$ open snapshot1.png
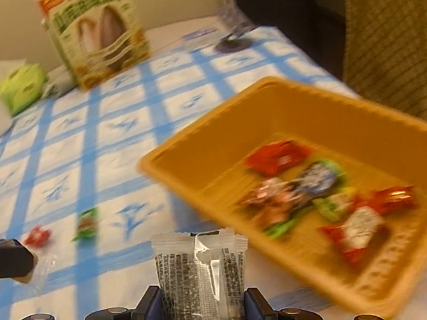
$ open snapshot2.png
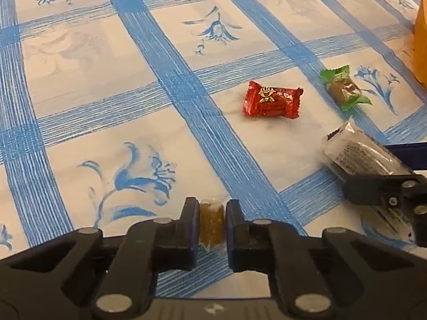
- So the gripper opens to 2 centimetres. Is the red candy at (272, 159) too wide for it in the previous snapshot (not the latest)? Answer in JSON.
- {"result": true}
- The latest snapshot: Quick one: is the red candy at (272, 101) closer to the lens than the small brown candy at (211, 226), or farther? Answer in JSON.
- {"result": "farther"}
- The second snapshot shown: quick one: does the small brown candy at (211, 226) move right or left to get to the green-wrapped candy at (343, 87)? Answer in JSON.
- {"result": "right"}
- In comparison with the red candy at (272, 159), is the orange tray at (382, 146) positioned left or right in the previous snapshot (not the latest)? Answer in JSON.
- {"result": "right"}
